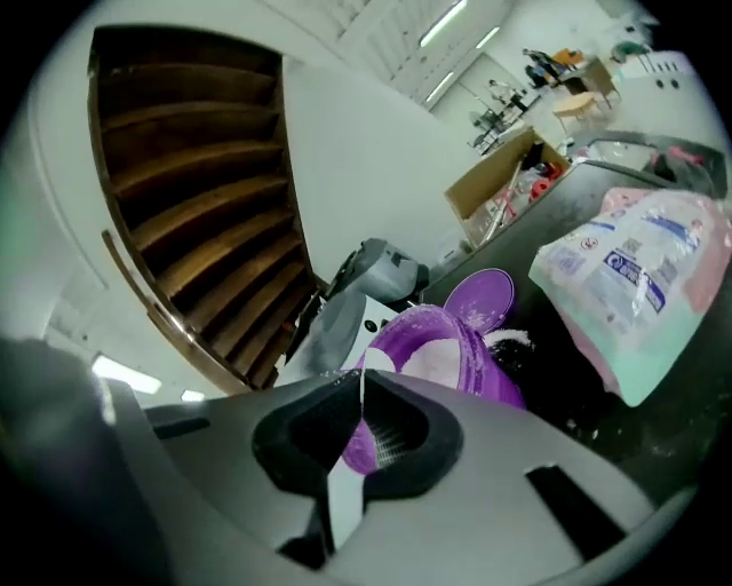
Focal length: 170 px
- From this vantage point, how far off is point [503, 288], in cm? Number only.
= 27.0
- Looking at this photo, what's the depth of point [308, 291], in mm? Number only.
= 1884
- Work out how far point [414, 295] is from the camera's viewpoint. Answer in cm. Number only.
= 102.6
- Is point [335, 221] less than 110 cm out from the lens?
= No
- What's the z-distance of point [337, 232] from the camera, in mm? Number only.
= 1529
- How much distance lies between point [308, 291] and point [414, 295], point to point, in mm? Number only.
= 1275
